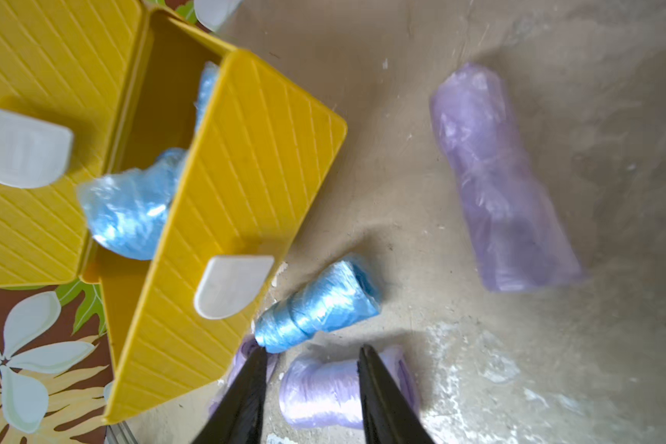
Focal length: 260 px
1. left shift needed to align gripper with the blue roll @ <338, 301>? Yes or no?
No
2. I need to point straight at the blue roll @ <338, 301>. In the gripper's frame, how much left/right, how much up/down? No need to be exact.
The sideways and vertical offset from the gripper's axis to the blue roll @ <338, 301> is 2 cm right and 4 cm down.
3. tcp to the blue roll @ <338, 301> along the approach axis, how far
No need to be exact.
Along where the gripper points, the separation between its tips and the blue roll @ <338, 301> is 7 cm.
